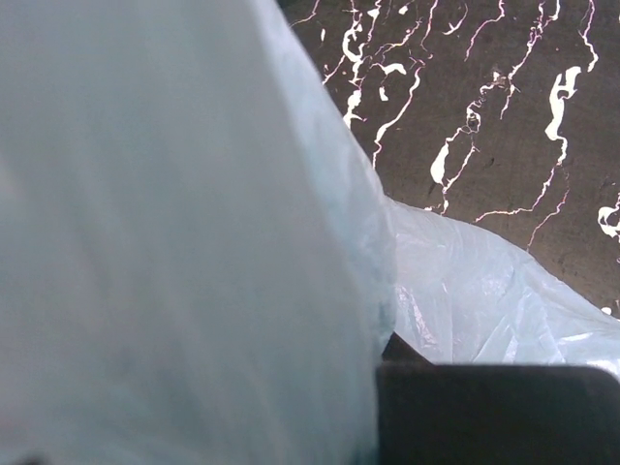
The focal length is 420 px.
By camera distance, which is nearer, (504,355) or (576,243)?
(504,355)

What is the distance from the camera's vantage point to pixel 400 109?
27.4 centimetres

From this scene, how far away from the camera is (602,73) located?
9.56 inches

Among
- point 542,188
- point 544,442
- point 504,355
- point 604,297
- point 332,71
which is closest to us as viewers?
point 544,442

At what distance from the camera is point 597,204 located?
0.225 meters

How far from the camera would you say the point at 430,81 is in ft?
0.896

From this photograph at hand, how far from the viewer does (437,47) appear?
0.278 m

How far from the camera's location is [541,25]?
0.860 feet

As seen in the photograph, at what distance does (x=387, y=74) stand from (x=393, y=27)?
3.8cm

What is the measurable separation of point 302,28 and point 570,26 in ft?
0.600

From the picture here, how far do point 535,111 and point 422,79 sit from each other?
75 millimetres

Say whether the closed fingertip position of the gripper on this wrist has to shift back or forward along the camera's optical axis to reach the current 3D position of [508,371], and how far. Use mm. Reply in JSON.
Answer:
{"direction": "back", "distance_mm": 116}

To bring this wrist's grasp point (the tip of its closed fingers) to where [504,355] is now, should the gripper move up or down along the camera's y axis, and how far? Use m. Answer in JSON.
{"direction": "down", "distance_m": 0.032}

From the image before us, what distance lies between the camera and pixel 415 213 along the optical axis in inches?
9.89

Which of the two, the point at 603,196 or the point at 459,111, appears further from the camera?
the point at 459,111

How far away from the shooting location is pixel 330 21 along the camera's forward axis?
1.009ft

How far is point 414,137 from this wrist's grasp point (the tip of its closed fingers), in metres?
0.154

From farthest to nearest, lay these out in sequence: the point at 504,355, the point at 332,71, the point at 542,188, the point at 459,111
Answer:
the point at 332,71
the point at 459,111
the point at 542,188
the point at 504,355

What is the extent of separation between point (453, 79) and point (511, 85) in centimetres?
3.7

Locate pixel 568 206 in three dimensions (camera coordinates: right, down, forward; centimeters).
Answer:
(14.9, -1.5, 22.9)

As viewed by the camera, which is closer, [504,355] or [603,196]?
[504,355]

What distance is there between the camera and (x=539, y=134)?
244 mm

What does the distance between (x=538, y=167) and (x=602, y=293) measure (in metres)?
0.080

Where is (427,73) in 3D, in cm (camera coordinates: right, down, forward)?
(7.9, -10.7, 27.5)

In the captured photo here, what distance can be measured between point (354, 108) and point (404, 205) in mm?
78

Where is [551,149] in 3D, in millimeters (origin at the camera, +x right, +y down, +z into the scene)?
(145, -50, 240)

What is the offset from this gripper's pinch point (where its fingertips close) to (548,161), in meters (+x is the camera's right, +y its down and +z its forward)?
(0.131, -0.063, 0.090)
